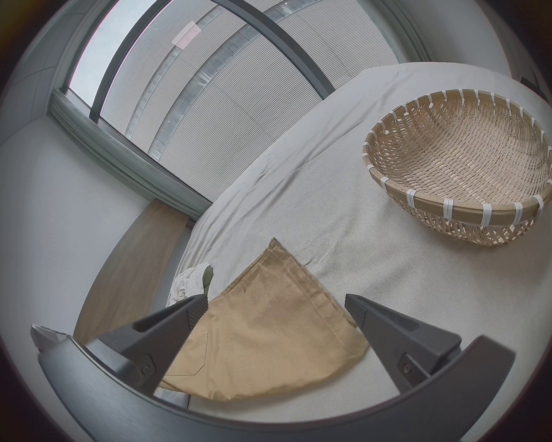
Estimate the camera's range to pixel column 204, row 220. 107.8 centimetres
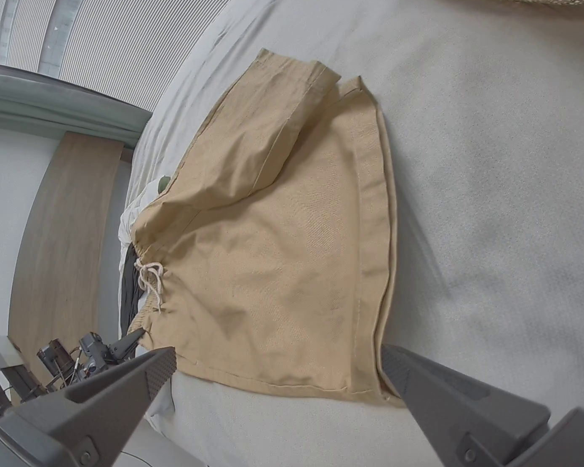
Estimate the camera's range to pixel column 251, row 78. 29.8 centimetres
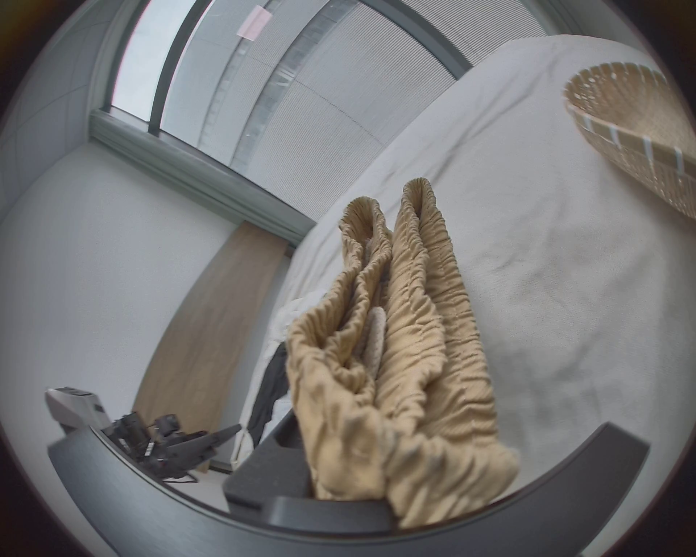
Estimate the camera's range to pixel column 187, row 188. 103.8 centimetres
